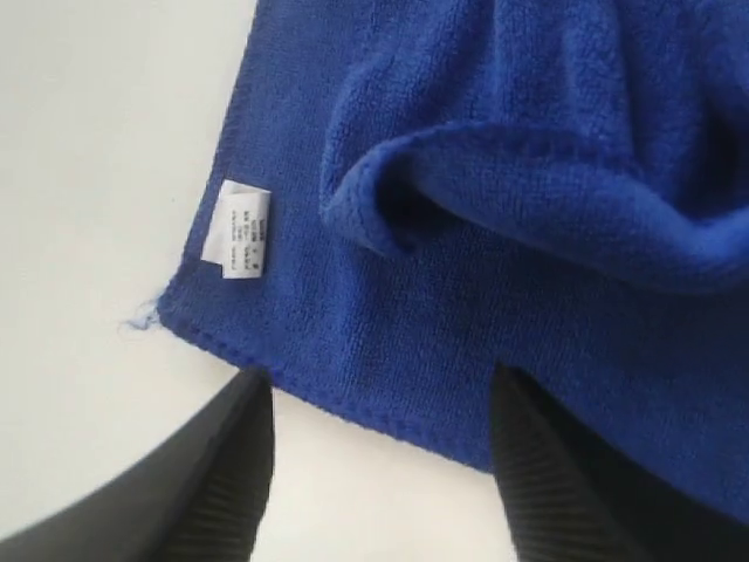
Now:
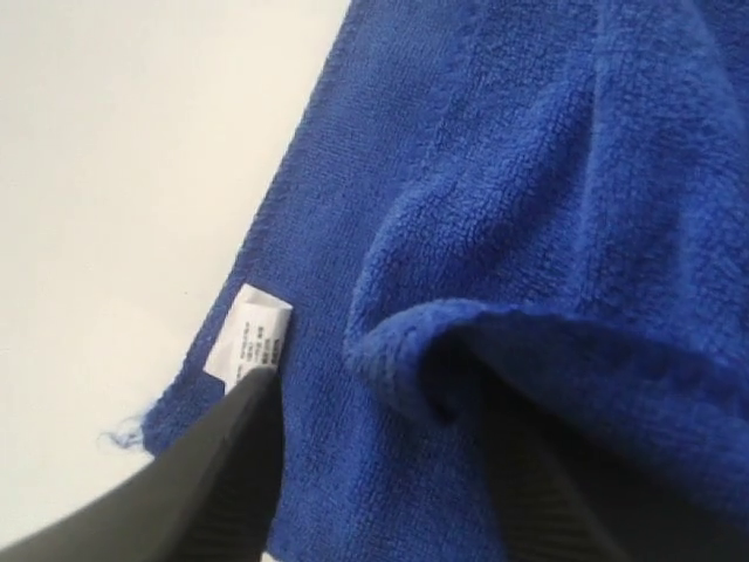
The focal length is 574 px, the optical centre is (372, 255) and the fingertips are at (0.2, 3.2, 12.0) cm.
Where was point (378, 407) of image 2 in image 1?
[355, 259]
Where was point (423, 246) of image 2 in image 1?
[373, 114]
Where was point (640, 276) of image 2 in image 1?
[541, 98]
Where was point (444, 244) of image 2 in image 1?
[390, 108]
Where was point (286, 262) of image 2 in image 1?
[258, 155]
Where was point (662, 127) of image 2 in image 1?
out of view
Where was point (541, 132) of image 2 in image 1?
[455, 1]
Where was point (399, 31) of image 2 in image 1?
out of view
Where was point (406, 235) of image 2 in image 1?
[358, 107]
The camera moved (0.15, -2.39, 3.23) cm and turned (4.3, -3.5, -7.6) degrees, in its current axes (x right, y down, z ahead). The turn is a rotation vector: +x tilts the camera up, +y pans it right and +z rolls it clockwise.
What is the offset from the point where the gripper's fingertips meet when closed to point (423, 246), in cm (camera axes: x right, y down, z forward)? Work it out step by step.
Same point in image 1: (373, 114)
Lens distortion: small
Without the rotation = (373, 114) rotated by (-4.3, 3.5, 7.6) degrees = (423, 162)
Disparity in y = 162 - 246 = -84 px
Pixels from centre = 162 - 255 = -93 px
Depth = (focal length * move down - pixels from centre * move ahead) / disparity = (574 * (-2.39) - (-93) * 3.23) / (-84) = (-1371.86 - (-300.39)) / (-84) = -1071.47 / (-84) = 12.8 cm
Right of the camera = (x - centre x) * depth / focal length = (423 - 372) * 12.8 / 574 = 1.1 cm
Down from the camera = (y - centre y) * depth / focal length = (246 - 255) * 12.8 / 574 = -0.2 cm
From the fingertips = (right, down, depth) - fingertips = (1.1, -0.2, 12.8) - (0.2, 3.2, 12.0) = (0.9, -3.4, 0.8) cm
Would closing now pinch that exact spot? no
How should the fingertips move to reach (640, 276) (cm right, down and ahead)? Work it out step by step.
Same point in image 1: (541, 98)
Lens distortion: small
Without the rotation = (541, 98) rotated by (-4.3, 3.5, 7.6) degrees = (593, 167)
Disparity in y = 167 - 276 = -109 px
Pixels from centre = 167 - 255 = -88 px
Depth = (focal length * move down - pixels from centre * move ahead) / disparity = (574 * (-2.39) - (-88) * 3.23) / (-109) = (-1371.86 - (-284.24)) / (-109) = -1087.62 / (-109) = 10.0 cm
Right of the camera = (x - centre x) * depth / focal length = (640 - 372) * 10.0 / 574 = 4.7 cm
Down from the camera = (y - centre y) * depth / focal length = (276 - 255) * 10.0 / 574 = 0.4 cm
From the fingertips = (right, down, depth) - fingertips = (4.7, 0.4, 10.0) - (0.2, 3.2, 12.0) = (4.5, -2.8, -2.0) cm
Would closing now pinch that exact spot? no
